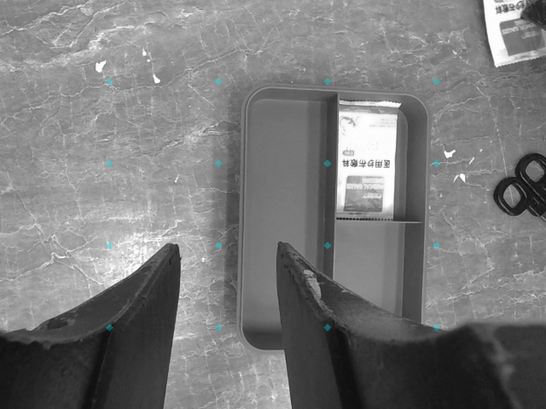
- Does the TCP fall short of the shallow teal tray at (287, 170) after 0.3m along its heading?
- no
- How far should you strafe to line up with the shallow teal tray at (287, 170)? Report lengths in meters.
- 0.051m right
